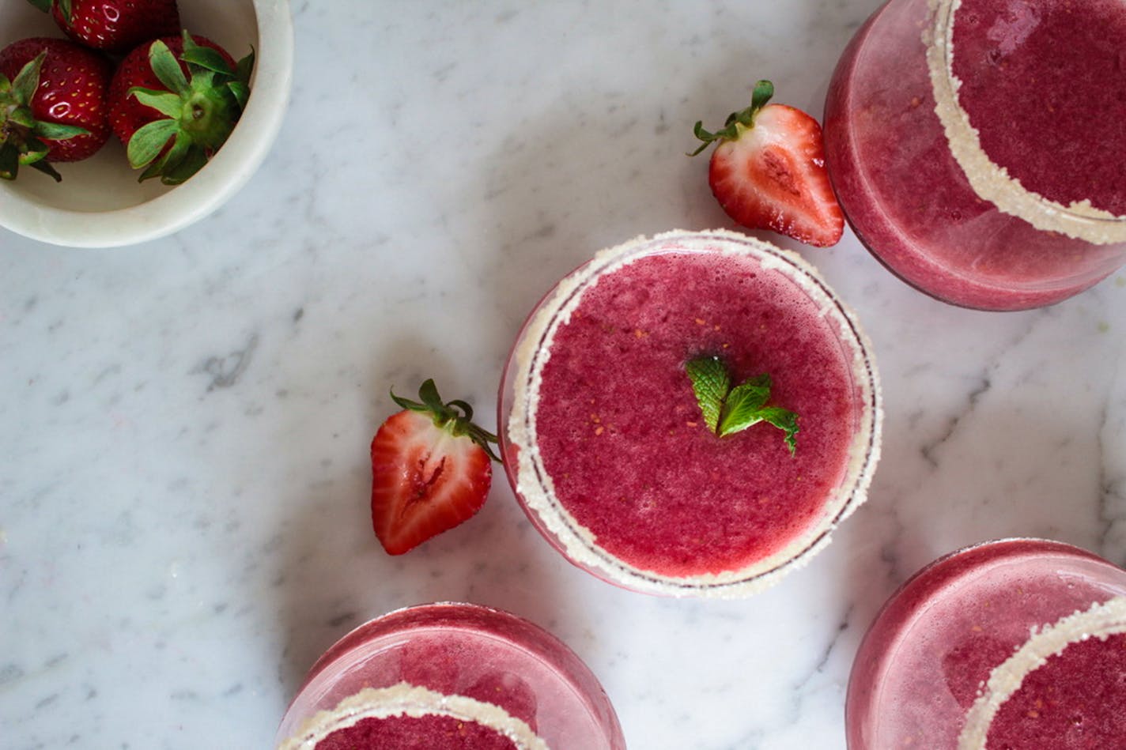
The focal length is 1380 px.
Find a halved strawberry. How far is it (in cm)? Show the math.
Pixel: (428, 469)
Endpoints: (396, 553), (451, 402)
Size in pixels = √((451 − 396)² + (553 − 402)²) = 161 px
Physical size ≈ 4.3 cm
Depth = focal length × physical size ÷ size in pixels = 1380 × 4.3 ÷ 161 = 36.9 cm
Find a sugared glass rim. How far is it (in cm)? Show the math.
Pixel: (543, 484)
Endpoints: (509, 419), (881, 419)
Size in pixels = 881 − 509 = 372 px
Physical size ≈ 9.0 cm
Depth = focal length × physical size ÷ size in pixels = 1380 × 9.0 ÷ 372 = 33.4 cm
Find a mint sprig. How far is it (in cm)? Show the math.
Pixel: (737, 401)
Endpoints: (685, 368), (796, 436)
Size in pixels = √((796 − 685)² + (436 − 368)²) = 130 px
Physical size ≈ 3.1 cm
Depth = focal length × physical size ÷ size in pixels = 1380 × 3.1 ÷ 130 = 32.9 cm
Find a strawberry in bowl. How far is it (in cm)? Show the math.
Pixel: (177, 103)
Endpoints: (133, 168), (217, 45)
Size in pixels = √((217 − 133)² + (168 − 45)²) = 149 px
Physical size ≈ 3.7 cm
Depth = focal length × physical size ÷ size in pixels = 1380 × 3.7 ÷ 149 = 34.3 cm
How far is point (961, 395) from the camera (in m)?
0.380
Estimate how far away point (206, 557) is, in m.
0.384
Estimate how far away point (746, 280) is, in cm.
33.6
